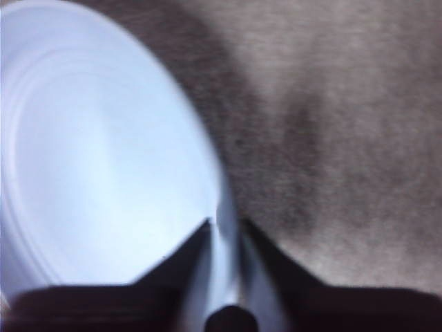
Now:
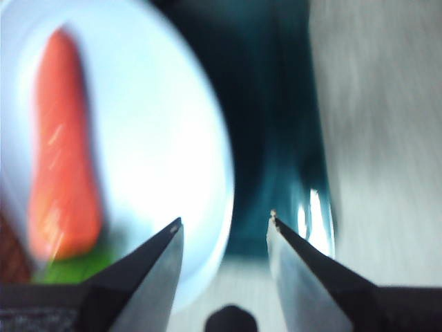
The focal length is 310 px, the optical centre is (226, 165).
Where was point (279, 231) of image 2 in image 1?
on the gripper
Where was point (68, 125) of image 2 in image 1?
out of view
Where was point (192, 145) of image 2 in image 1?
out of view
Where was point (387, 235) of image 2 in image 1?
out of view
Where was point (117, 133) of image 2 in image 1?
out of view
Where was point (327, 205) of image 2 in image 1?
out of view
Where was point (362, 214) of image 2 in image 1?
out of view
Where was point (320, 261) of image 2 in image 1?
on the gripper
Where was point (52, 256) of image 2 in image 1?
out of view
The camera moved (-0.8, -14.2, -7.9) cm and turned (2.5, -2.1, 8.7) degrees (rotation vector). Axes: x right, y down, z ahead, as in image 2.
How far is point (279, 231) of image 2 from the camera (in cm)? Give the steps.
Match in image 1: it moves with the camera, so can't triangulate
Estimated depth: about 11.4 cm
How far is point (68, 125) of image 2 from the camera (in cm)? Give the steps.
Match in image 1: out of view, so can't triangulate
Estimated depth: about 18.6 cm
